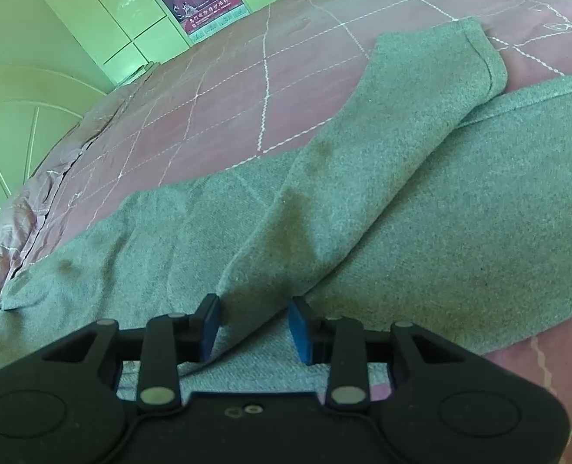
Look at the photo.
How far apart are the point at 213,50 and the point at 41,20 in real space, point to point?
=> Roughly 138 cm.
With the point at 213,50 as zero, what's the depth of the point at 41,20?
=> 29 cm farther.
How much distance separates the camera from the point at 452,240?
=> It's 14 cm away.
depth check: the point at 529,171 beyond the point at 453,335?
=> yes
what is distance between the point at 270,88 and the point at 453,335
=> Estimated: 41 cm.
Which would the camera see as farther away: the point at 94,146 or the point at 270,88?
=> the point at 94,146
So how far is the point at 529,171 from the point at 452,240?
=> Close to 7 cm.
